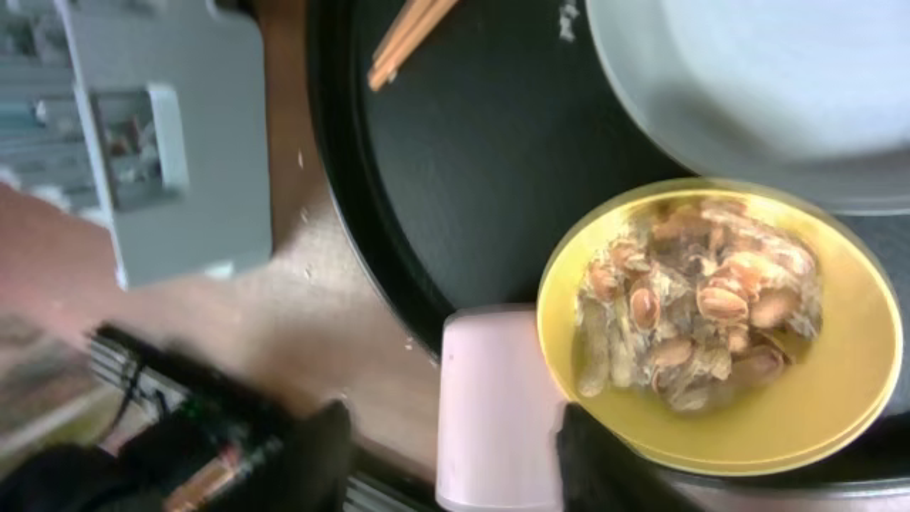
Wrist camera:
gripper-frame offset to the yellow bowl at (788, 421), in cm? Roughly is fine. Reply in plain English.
In the end effector's own frame, reaching the yellow bowl at (788, 421) takes a move of 14 centimetres right, 7 centimetres down and 7 centimetres forward.
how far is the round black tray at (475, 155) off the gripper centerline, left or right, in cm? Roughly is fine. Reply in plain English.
Centering the tool tip on the round black tray at (475, 155) calls for a sideways translation of 1 centimetre right.
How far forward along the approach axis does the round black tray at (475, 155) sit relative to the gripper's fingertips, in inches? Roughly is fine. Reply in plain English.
The round black tray at (475, 155) lies ahead of the gripper tips, along the gripper axis, by 7 inches.
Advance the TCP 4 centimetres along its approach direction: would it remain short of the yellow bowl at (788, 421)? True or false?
True.
